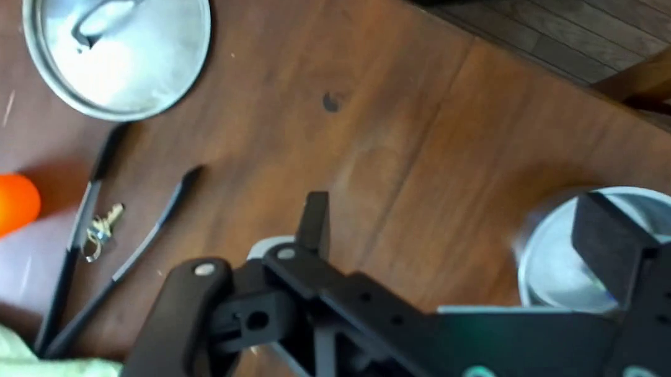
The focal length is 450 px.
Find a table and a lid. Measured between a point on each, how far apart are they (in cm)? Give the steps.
Table: pixel (266, 85), depth ≈ 45.2 cm
Lid: pixel (117, 17), depth ≈ 45.1 cm
Gap across the image ≈ 16.2 cm
Depth gap = 45.2 - 45.1 = 0.1 cm
Straight-line distance = √(gap across the image² + depth gap²) = √(16.2² + 0.1²) = 16.2 cm
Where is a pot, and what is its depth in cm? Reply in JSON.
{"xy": [554, 260], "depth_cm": 43.7}
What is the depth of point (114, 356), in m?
0.50
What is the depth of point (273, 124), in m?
0.46
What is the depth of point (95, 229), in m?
0.48
